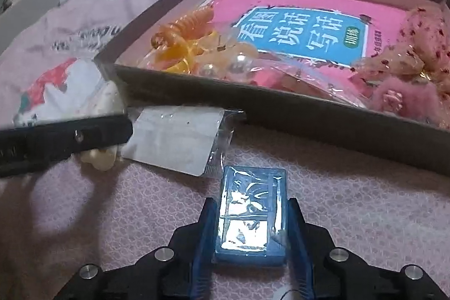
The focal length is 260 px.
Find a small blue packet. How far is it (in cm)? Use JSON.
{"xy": [251, 218], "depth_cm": 9.8}
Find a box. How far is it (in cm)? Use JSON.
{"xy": [336, 120], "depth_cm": 12.1}
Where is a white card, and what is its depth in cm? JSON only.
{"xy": [179, 141], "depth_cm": 14.0}
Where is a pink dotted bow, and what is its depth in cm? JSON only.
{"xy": [432, 66], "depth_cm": 13.9}
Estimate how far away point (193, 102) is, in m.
0.154
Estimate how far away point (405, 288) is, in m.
0.057
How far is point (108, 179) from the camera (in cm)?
14.1
